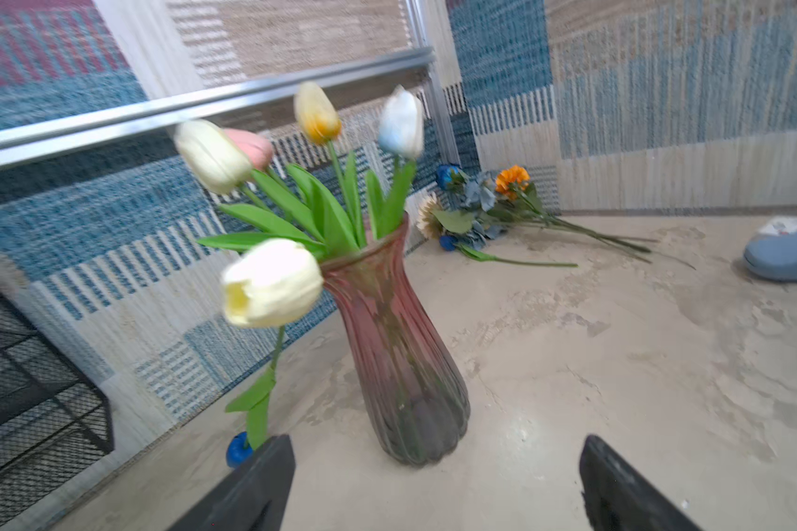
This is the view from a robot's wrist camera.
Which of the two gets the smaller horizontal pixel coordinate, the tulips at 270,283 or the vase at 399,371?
The tulips

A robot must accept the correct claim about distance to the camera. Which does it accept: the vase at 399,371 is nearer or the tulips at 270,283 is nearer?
The tulips is nearer

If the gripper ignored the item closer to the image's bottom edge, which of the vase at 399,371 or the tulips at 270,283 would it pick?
The tulips

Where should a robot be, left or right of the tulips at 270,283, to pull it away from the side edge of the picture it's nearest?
Right

